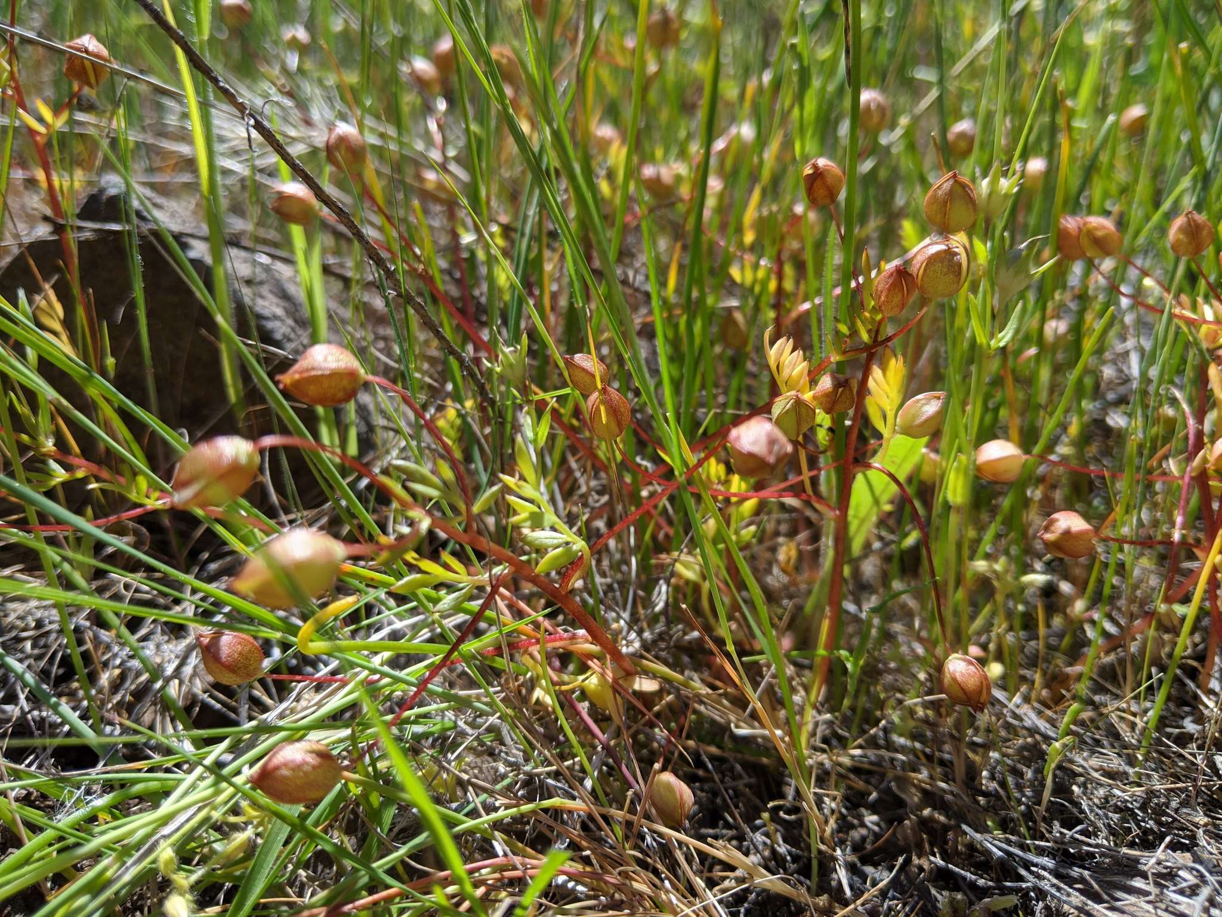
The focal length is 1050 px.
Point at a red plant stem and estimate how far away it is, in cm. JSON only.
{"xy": [842, 533], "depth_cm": 10.3}
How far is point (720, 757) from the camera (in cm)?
11.5
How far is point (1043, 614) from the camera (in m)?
0.127
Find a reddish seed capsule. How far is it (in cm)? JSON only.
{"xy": [290, 569], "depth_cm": 7.0}
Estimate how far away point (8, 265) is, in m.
0.145
